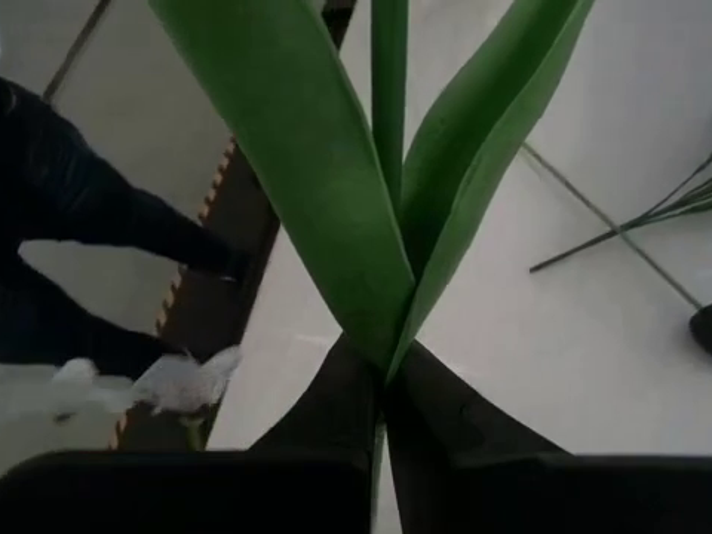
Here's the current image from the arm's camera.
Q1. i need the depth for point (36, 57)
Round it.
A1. 8 ft

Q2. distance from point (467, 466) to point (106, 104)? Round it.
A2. 8 ft

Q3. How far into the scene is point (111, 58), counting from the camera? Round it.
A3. 7 ft

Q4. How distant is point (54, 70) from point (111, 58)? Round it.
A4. 1 ft

